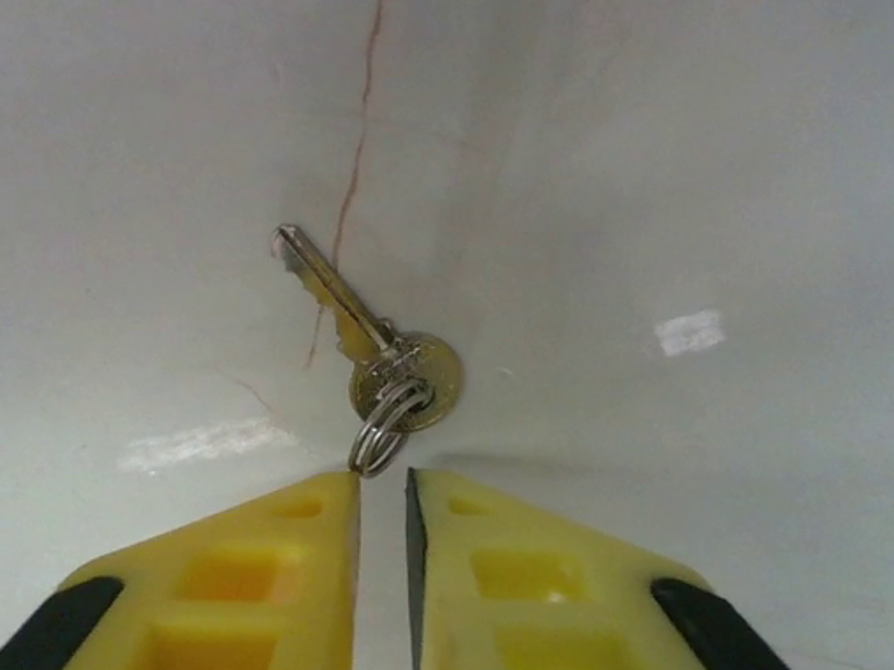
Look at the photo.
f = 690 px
I want to point straight at the brass key at <389, 357>. In my camera view, up or down?
up
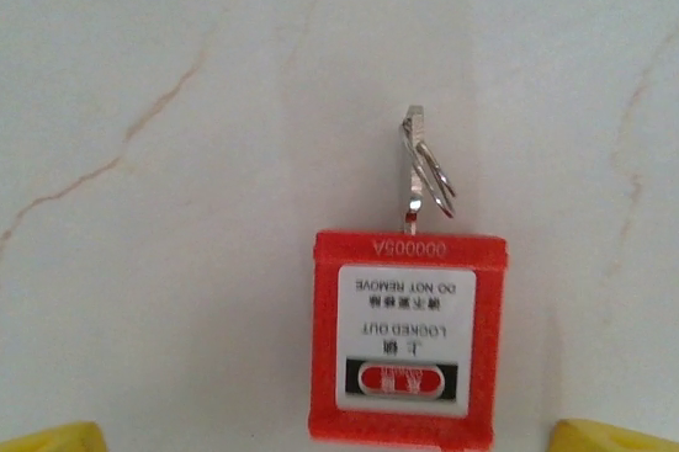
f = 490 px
I want to point straight at the key at <414, 200>. In my camera view, up or down?
up
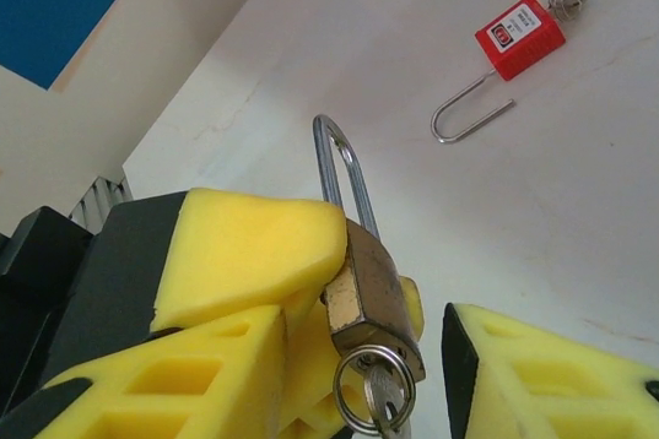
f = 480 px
I want to point straight at the brass padlock at <360, 286>. In my camera view, up or down?
up
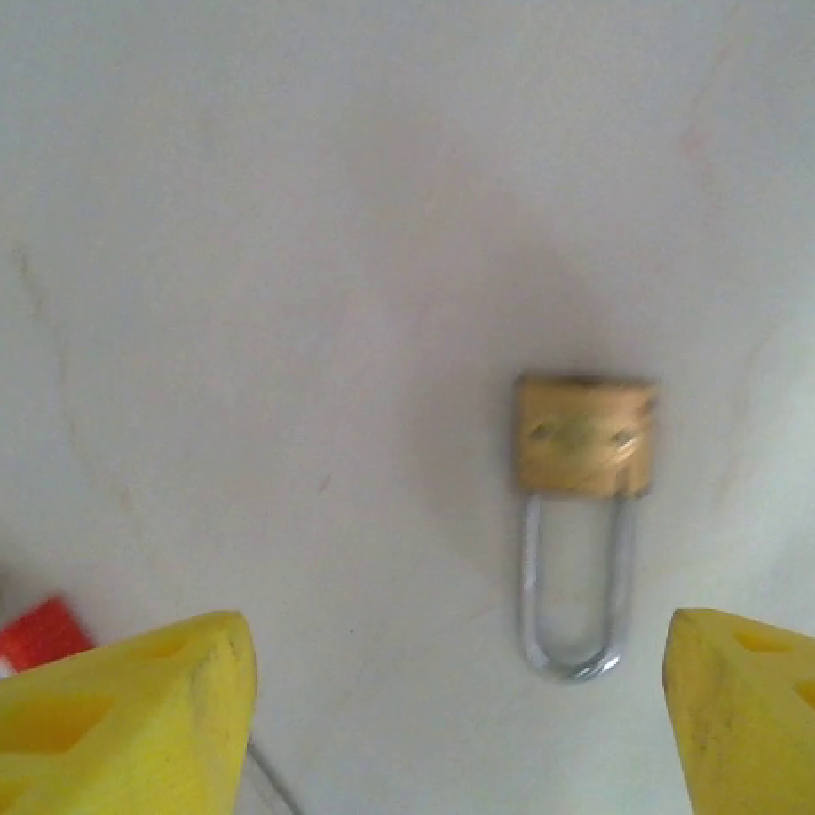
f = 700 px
I want to point straight at the red padlock at <2, 648>. In my camera view, up or down?
down
